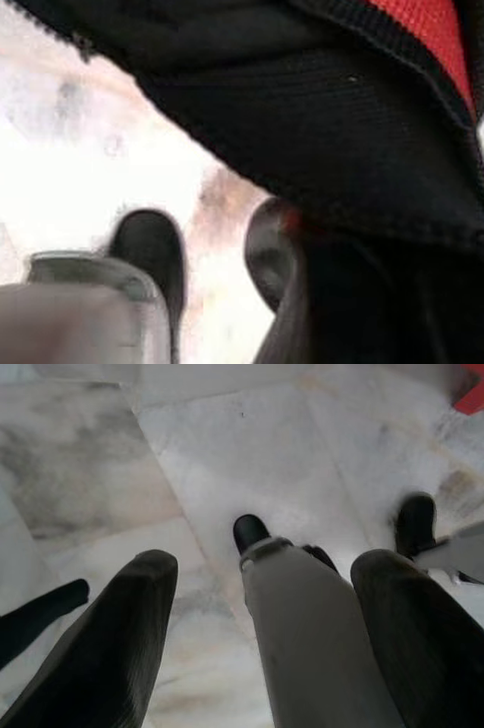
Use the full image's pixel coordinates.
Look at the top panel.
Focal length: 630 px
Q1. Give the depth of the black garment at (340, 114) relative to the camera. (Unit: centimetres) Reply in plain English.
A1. The distance from the camera to the black garment at (340, 114) comes out to 7.4 centimeters.

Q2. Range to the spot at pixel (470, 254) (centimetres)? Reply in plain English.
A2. The distance from the camera to the spot at pixel (470, 254) is 6.2 centimeters.

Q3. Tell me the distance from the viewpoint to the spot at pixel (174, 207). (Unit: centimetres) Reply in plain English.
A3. The camera sees the spot at pixel (174, 207) at a depth of 62.3 centimeters.

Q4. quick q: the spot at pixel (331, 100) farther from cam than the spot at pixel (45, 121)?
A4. no

